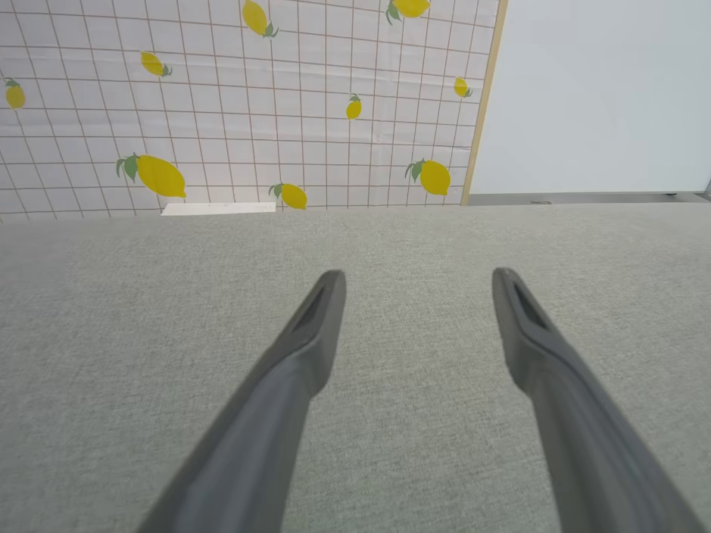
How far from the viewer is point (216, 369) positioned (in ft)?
0.609

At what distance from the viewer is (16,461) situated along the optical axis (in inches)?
5.90

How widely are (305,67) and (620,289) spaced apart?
0.667m

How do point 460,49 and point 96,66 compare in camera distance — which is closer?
point 96,66

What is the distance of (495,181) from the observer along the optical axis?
106.4cm

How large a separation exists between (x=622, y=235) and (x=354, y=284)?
0.268 m

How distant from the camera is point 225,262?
0.264 metres

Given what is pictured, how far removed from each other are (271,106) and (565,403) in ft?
2.544

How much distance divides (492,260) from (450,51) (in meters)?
0.627

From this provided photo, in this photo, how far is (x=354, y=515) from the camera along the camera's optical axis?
133 millimetres

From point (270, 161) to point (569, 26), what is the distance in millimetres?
810

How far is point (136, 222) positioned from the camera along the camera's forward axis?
0.321m

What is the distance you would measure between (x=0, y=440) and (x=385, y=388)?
0.157 m

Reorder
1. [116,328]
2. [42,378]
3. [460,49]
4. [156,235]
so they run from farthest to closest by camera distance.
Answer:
[460,49], [156,235], [116,328], [42,378]

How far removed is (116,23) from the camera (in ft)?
2.041

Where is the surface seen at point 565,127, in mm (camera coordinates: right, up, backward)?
(617, 411, -997)

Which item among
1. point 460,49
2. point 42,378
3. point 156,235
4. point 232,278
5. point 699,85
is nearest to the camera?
point 42,378

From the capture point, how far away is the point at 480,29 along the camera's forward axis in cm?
69.8

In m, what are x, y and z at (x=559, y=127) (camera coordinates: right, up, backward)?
(0.595, 0.409, -0.994)

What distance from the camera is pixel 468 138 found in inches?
32.36

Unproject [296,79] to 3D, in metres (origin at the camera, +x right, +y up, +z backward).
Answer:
(-0.112, 0.360, -0.708)

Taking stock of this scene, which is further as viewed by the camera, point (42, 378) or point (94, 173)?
point (94, 173)

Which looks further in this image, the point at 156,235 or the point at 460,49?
the point at 460,49
